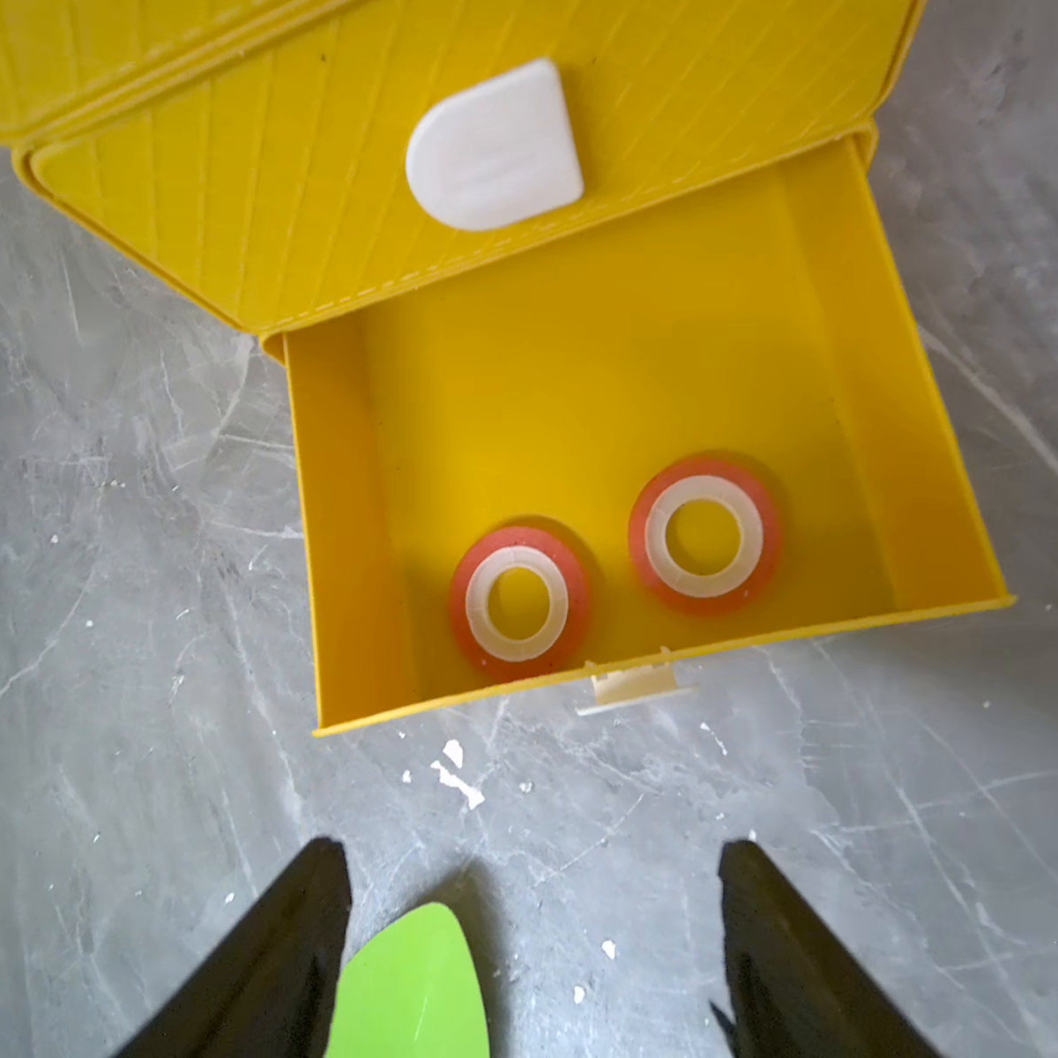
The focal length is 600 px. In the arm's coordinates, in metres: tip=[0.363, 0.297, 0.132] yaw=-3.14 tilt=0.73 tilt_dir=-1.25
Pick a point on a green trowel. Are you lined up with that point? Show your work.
Green trowel: pixel (413, 990)
Where the gripper would land if it went straight down: (613, 766)
Offset right in the image: about -0.067 m
Offset up in the image: about -0.068 m
Image right, in the arm's axes = (cos(yaw), sin(yaw)) = (cos(-3.14), sin(-3.14)) = (-1.000, -0.002)
Image up, in the arm's axes = (-sin(yaw), cos(yaw)) = (0.002, -1.000)
Move = offset right * image right + offset up * image up = -0.067 * (-1.000, -0.002) + (-0.068) * (0.002, -1.000) = (0.067, 0.068) m
Target = tip + move = (0.363, 0.297) + (0.067, 0.068) = (0.430, 0.365) m
Length of the move = sqrt(0.067^2 + 0.068^2) = 0.095 m
Lined up (within 0.02 m)? 0.095 >= 0.02, so no
